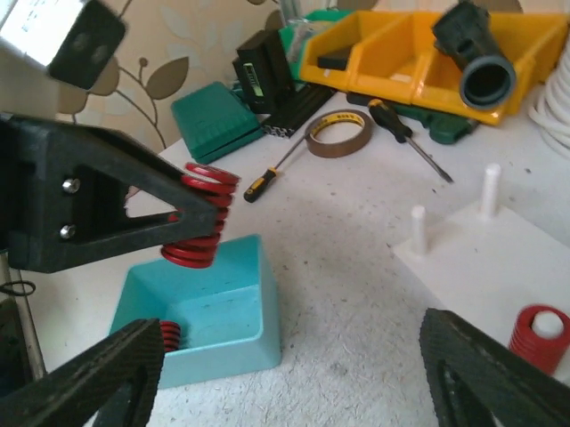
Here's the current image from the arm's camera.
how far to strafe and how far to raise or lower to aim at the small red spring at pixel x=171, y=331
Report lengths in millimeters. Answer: Left 114 millimeters, down 185 millimeters
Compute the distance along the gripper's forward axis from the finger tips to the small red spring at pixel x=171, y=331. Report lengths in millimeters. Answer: 177 millimeters
